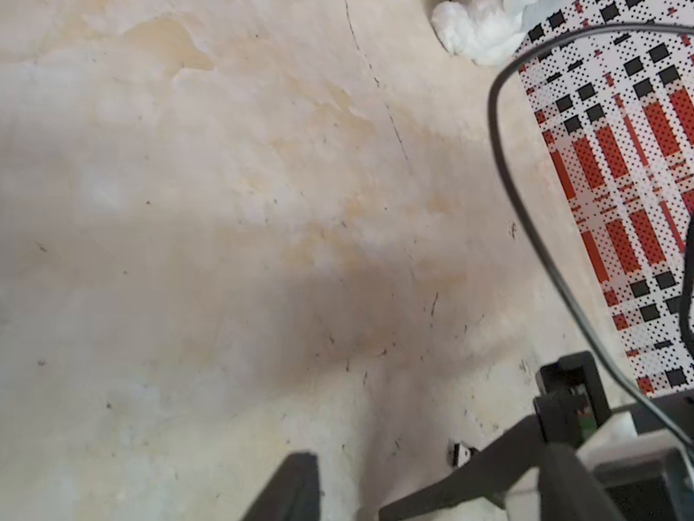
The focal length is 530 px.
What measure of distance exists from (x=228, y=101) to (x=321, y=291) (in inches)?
3.94

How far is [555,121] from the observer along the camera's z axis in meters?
0.705

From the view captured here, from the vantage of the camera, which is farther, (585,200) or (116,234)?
(585,200)

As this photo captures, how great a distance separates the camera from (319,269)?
27.8 centimetres

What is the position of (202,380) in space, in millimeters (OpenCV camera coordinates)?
(-52, 40, 217)

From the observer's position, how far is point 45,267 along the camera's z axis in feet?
0.623

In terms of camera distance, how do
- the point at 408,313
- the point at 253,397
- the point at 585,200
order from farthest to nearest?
the point at 585,200 > the point at 408,313 > the point at 253,397

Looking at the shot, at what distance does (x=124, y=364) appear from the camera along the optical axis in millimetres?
199

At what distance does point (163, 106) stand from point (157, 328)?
0.296 feet

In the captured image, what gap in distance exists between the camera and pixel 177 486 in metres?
0.202

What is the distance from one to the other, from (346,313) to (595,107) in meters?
0.560

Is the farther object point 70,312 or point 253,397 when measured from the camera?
point 253,397

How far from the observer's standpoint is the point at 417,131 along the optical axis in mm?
395

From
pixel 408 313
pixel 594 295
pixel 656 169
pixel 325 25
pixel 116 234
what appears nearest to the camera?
pixel 116 234

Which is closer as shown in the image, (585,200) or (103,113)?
(103,113)

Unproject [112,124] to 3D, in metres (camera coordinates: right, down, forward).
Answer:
(-0.090, -0.052, 0.219)

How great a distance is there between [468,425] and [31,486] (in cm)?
22.9

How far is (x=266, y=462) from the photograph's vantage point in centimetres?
22.7

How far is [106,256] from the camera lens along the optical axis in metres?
0.204

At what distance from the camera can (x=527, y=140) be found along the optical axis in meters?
0.586

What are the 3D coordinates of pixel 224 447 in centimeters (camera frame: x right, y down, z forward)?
(-4.2, 6.3, 21.7)

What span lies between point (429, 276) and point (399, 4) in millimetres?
238

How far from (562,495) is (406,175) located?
297 mm
